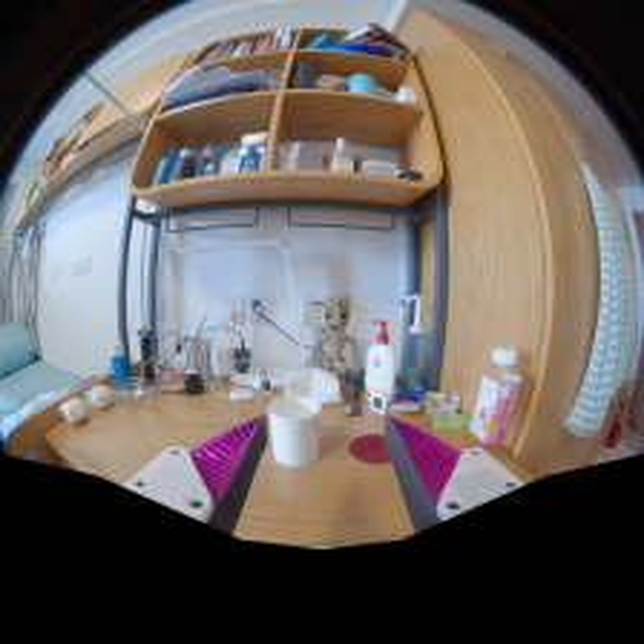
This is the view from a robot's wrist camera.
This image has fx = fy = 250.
**From the camera, how far is the spot at (x=225, y=346)? Use centimeters. Round it. Number only.**
74

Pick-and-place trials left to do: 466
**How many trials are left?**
There are 466 pick-and-place trials left to do.

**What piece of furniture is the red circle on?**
Desk

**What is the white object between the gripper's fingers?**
Cup

**Estimate the camera's range to the spot at (x=472, y=165). Use centimeters. Round it. Number only.**
39

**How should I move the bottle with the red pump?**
Grip it around the body and keep it upright, without pressing the pump.

